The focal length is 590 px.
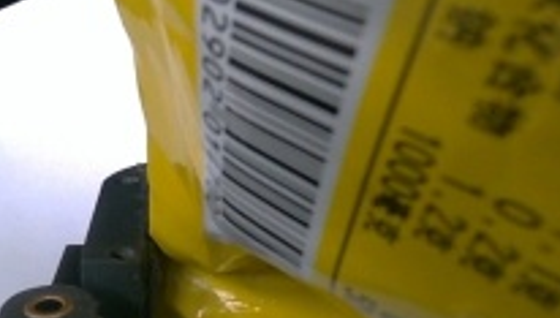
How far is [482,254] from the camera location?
65mm

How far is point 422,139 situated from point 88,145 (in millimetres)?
243

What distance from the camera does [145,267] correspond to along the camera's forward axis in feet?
0.268

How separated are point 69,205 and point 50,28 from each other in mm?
155

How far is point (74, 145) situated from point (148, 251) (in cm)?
21.1

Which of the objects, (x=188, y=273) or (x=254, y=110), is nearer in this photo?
(x=254, y=110)

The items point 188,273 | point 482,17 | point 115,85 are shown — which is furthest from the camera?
point 115,85

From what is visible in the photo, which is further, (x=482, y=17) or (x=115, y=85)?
(x=115, y=85)

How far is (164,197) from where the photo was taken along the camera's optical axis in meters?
0.083

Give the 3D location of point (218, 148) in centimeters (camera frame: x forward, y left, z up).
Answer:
(6.5, 0.7, 0.1)

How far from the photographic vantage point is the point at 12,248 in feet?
0.775

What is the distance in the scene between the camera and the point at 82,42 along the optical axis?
1.121 ft

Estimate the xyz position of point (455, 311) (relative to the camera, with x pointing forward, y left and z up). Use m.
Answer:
(0.071, -0.020, -0.017)

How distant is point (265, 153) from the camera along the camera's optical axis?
0.062 meters

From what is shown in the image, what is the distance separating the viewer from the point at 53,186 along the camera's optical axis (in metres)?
0.260

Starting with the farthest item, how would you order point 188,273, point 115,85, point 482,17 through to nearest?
1. point 115,85
2. point 188,273
3. point 482,17

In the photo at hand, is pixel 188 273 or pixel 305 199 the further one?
pixel 188 273

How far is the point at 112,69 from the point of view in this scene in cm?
32.0

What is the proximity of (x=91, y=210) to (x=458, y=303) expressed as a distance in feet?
0.676

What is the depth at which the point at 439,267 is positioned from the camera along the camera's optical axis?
0.069 meters

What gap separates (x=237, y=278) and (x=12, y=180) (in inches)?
8.63

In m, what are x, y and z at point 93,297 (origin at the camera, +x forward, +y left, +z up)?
(0.077, 0.025, -0.019)

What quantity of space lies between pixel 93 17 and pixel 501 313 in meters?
0.340
